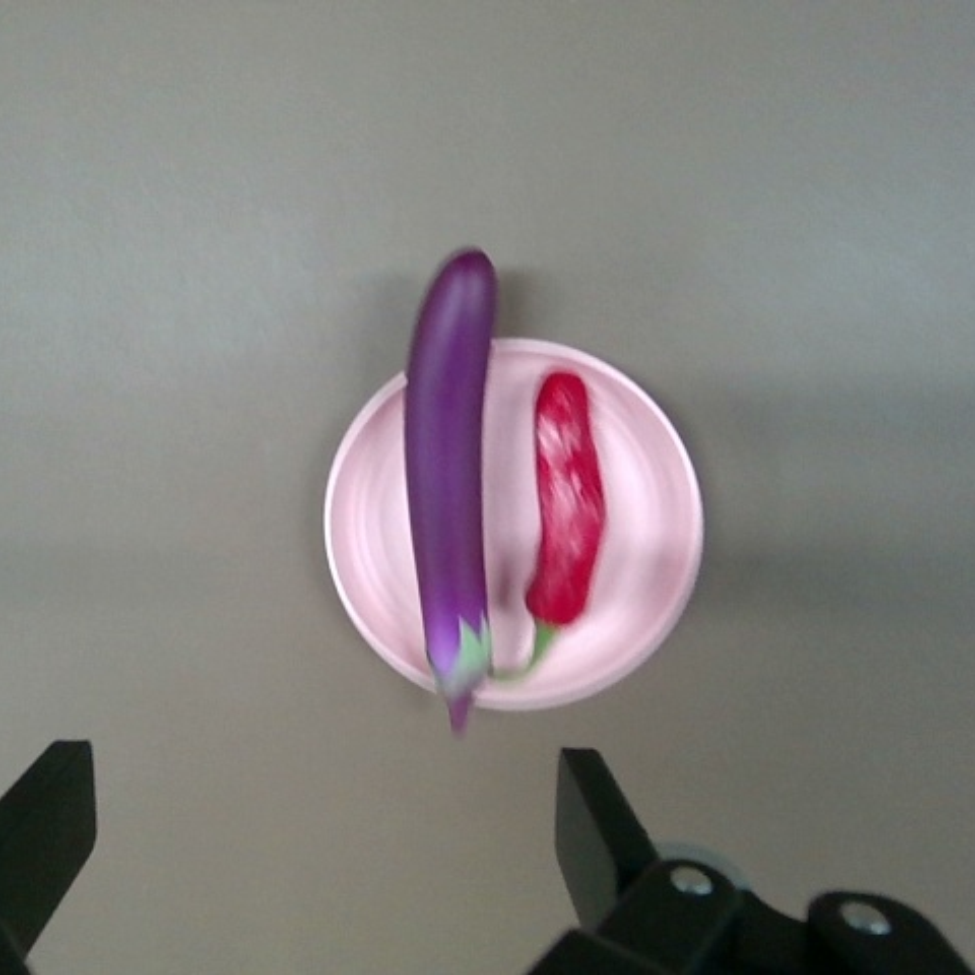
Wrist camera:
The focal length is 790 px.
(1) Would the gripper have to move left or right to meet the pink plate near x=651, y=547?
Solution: right
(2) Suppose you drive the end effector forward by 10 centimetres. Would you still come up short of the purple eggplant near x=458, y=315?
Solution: Yes
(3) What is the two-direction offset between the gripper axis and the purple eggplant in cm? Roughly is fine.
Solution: 5 to the right, then 13 up
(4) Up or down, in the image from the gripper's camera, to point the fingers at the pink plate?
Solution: up
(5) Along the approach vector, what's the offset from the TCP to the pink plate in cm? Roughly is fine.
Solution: 27
